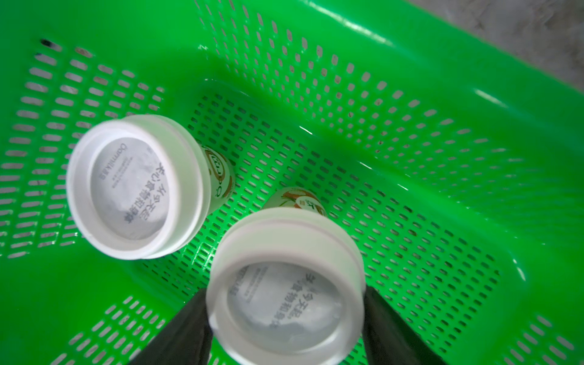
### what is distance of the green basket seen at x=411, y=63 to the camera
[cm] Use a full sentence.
The green basket seen at x=411, y=63 is at a depth of 6.9 centimeters.

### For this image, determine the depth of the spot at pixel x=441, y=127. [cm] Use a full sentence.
The distance from the camera to the spot at pixel x=441, y=127 is 8.8 centimeters.

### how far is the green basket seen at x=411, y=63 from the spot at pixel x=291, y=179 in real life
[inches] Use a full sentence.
The spot at pixel x=291, y=179 and the green basket seen at x=411, y=63 sit about 4.5 inches from each other.

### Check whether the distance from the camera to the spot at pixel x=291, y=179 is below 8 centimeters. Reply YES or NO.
NO.

